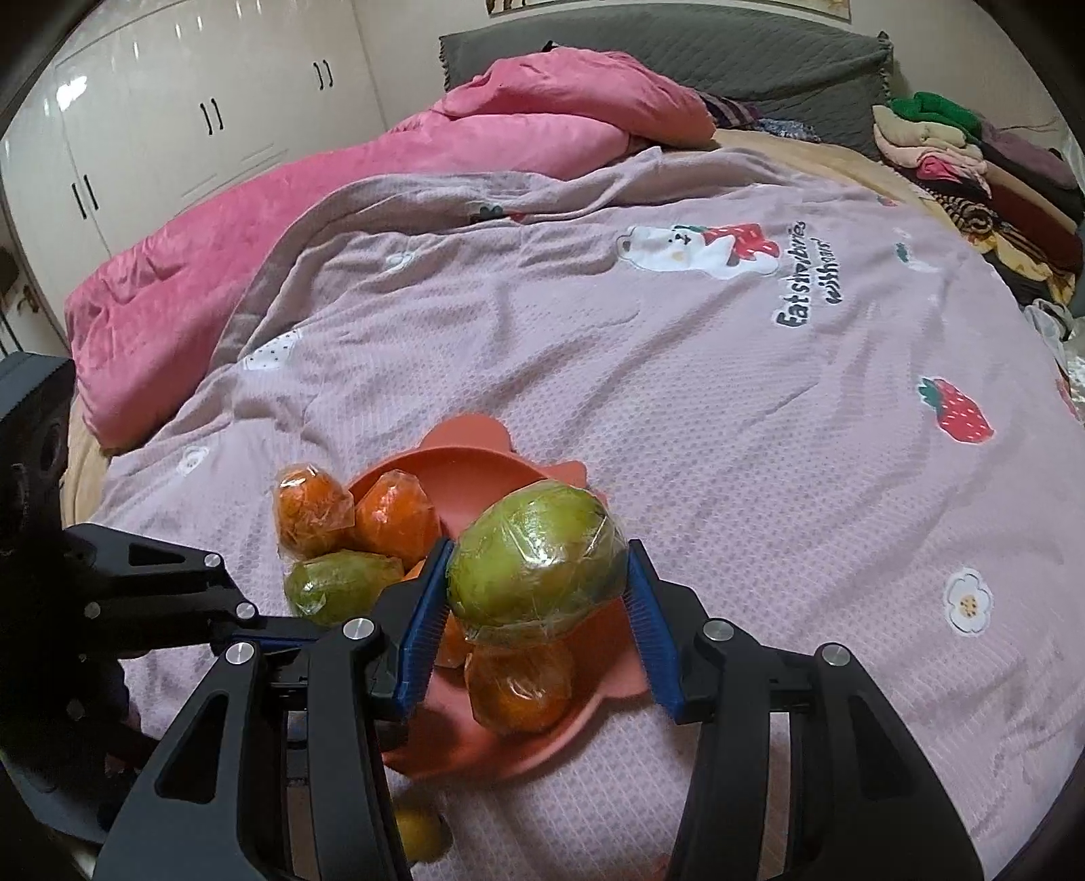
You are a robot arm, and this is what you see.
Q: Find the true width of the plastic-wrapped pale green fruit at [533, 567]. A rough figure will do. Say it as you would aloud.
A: two inches
